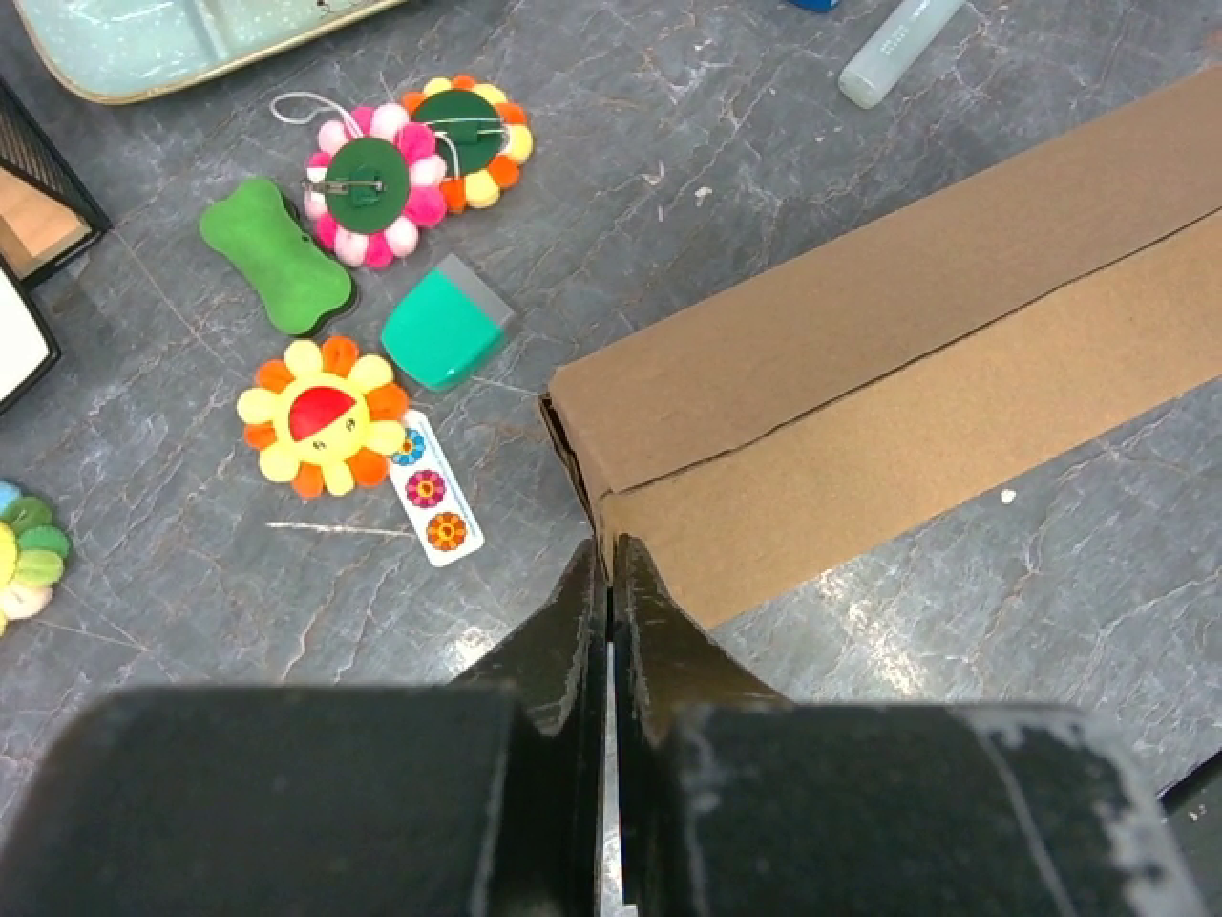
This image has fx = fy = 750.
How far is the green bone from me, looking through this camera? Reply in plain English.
Roughly 329 mm.
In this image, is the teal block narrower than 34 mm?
nope
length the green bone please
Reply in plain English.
around 72 mm
